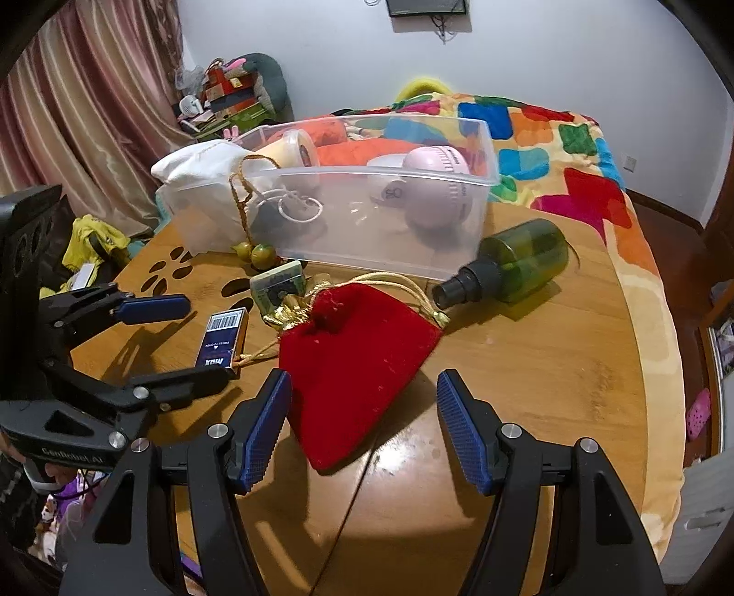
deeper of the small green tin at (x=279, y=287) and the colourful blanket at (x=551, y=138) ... the colourful blanket
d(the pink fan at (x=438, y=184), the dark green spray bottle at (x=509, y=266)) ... 2 inches
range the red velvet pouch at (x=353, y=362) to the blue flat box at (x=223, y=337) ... 4 inches
